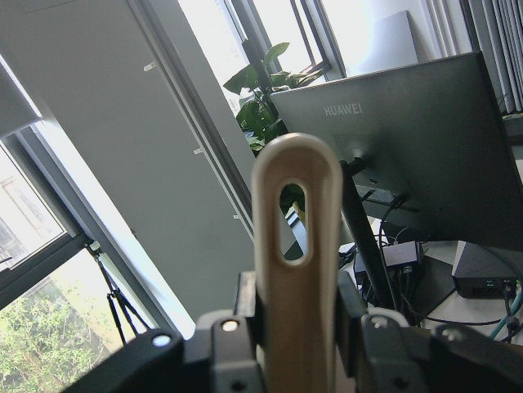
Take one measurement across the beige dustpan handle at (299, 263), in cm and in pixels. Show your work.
True size ≈ 2.9 cm
Opposite edges: (255, 263), (337, 263)
Size in the image = 337 − 255 = 82 px
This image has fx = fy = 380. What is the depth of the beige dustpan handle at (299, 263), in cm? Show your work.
Distance from the camera = focal length × true size ÷ size in the image = 380 × 2.9 ÷ 82 = 13.4 cm
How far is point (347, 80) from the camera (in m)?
0.620
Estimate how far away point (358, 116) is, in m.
0.651
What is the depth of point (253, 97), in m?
2.369
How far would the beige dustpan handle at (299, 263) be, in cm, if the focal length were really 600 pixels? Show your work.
Distance from the camera = focal length × true size ÷ size in the image = 600 × 2.9 ÷ 82 = 21.2 cm
